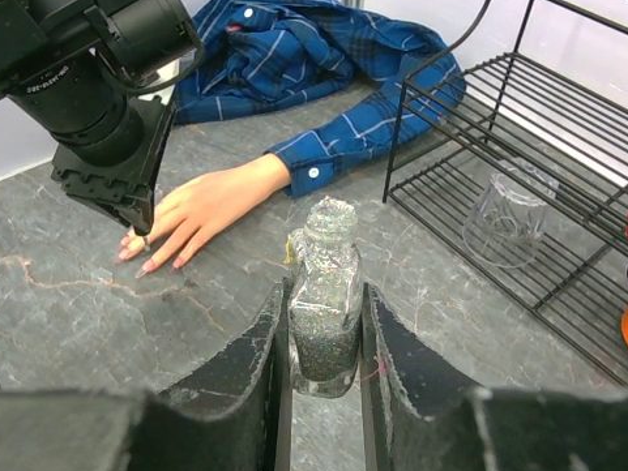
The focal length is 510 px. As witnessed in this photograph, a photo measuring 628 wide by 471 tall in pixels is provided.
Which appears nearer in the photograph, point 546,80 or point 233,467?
point 233,467

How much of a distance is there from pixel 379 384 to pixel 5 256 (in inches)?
22.76

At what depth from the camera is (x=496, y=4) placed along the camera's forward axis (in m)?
0.70

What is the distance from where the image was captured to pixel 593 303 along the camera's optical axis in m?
0.52

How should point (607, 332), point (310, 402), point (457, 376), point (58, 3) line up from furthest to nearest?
point (607, 332) → point (310, 402) → point (58, 3) → point (457, 376)

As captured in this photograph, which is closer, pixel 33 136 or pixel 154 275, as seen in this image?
pixel 154 275

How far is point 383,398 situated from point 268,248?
0.49 metres

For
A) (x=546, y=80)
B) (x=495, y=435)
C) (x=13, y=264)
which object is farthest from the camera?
(x=546, y=80)

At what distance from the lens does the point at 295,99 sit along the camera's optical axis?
0.75 m

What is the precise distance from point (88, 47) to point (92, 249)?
30.4 centimetres

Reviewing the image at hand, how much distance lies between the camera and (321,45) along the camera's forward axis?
2.349ft

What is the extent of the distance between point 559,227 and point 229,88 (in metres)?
0.48

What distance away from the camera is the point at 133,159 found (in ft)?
1.31

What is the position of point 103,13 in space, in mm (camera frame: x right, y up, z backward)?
(-124, 131, -303)

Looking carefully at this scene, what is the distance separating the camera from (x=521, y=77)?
709mm

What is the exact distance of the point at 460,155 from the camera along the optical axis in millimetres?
682

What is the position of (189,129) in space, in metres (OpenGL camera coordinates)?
(-0.171, 0.147, -0.713)

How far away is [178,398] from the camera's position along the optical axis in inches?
2.92

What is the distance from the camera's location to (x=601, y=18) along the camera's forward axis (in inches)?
20.32

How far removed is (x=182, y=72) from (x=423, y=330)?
0.32m

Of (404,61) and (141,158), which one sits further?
(404,61)

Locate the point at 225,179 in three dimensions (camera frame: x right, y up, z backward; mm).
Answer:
(-100, 64, -582)

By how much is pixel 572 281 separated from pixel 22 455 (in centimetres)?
58.8
